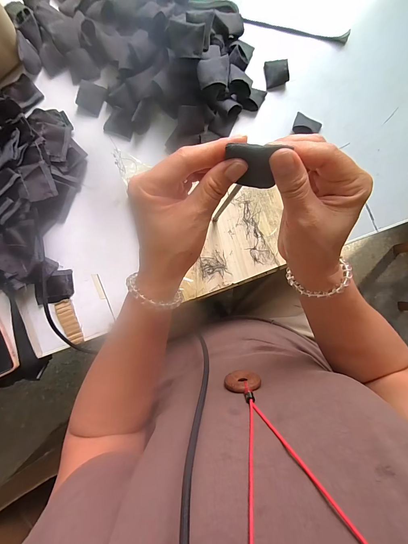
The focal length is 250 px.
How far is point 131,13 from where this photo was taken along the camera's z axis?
0.39 meters

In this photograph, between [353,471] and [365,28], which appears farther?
[365,28]

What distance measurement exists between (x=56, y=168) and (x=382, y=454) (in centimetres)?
48.8

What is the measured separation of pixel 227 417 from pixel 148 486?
79mm

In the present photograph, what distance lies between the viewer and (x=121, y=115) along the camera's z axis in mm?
390

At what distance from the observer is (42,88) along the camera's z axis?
1.313 feet

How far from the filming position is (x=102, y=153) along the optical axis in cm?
39.5

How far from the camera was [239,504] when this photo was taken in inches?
6.64

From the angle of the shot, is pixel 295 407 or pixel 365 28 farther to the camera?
pixel 365 28

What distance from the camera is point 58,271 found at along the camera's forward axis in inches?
14.93

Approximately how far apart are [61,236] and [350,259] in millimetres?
1231

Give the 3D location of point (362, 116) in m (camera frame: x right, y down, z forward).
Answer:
(0.269, -0.264, 0.432)

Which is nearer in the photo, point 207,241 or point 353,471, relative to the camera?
point 353,471

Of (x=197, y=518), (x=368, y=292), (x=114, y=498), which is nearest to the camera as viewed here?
(x=197, y=518)

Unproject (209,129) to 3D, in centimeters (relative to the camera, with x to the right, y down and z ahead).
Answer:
(0.8, -22.7, 40.5)

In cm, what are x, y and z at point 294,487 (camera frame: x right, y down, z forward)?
(6.3, 15.0, 17.7)

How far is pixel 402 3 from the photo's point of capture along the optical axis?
0.47 meters

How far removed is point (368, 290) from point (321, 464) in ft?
3.84

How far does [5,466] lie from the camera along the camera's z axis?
111.7 centimetres

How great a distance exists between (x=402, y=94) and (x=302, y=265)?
1.451ft

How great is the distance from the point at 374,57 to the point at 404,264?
39.54 inches

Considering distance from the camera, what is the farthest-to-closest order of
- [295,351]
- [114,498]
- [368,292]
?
[368,292]
[295,351]
[114,498]

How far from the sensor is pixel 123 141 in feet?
1.32
